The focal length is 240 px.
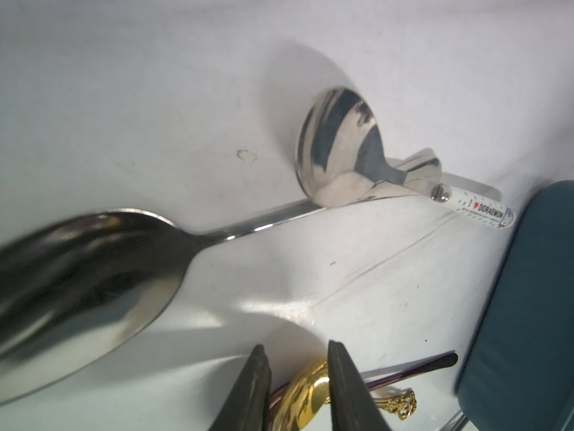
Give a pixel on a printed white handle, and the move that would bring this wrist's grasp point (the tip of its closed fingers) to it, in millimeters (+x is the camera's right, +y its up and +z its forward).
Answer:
[476, 206], offset (100, 55, 34)

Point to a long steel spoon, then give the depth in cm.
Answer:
[48,283], 5.9 cm

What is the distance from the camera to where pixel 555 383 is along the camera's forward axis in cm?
16.4

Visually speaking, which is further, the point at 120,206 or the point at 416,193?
the point at 416,193

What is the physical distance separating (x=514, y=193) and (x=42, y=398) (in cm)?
26.4

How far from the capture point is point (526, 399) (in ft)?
0.584

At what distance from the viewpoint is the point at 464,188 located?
137 millimetres

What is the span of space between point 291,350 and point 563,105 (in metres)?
0.239

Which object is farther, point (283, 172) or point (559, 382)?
point (559, 382)

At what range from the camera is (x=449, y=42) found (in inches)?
3.82

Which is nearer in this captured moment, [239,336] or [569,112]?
[239,336]

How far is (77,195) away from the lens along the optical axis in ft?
0.195

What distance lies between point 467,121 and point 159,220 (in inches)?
5.62

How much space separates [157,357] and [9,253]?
49 millimetres

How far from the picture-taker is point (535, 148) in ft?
0.540

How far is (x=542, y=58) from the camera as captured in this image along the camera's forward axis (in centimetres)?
13.3

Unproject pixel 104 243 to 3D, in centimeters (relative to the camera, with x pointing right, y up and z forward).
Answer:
(-4.6, -0.7, 6.2)

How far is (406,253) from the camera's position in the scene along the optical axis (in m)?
0.129

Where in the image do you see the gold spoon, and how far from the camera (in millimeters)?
[304,395], 104 millimeters

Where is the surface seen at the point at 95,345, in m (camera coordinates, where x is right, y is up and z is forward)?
(-0.054, -0.034, 0.070)
